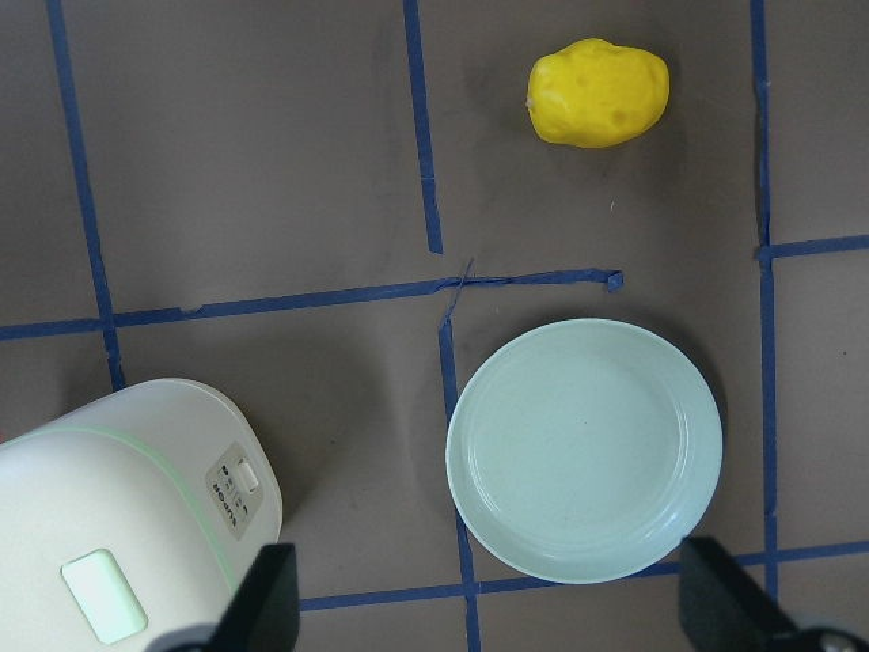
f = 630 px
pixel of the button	(249,474)
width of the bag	No bag in view
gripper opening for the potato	0.090m
